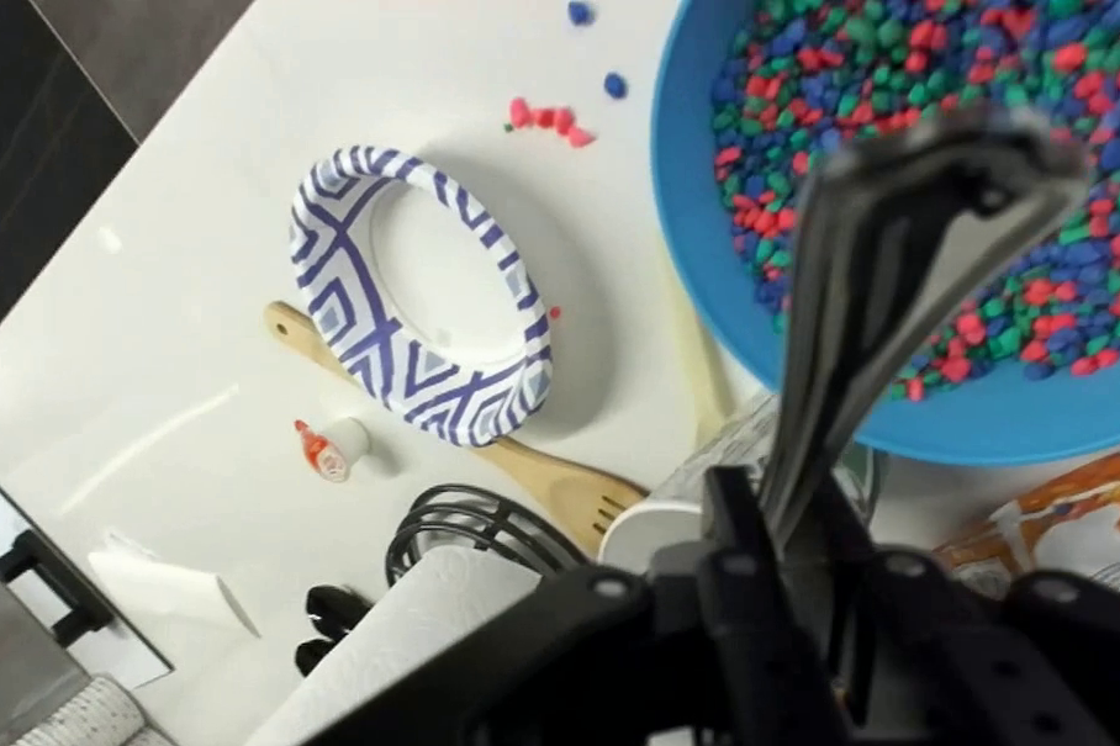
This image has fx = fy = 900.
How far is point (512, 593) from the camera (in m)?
0.498
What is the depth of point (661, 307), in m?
0.398
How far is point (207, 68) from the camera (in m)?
0.457
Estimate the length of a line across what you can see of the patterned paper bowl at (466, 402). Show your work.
Actual size ~ 14.7 cm
Edge pixels: (315, 167), (525, 420)
Apparent size = sqrt((525 - 315)**2 + (420 - 167)**2) = 329 px
